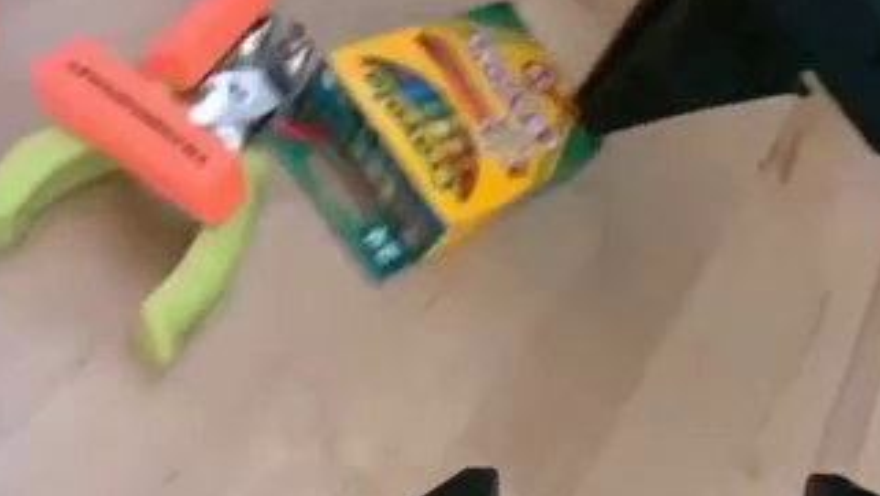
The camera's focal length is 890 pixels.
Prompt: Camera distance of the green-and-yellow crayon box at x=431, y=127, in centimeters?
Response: 31

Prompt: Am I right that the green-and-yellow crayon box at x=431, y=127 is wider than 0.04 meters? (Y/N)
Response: Y

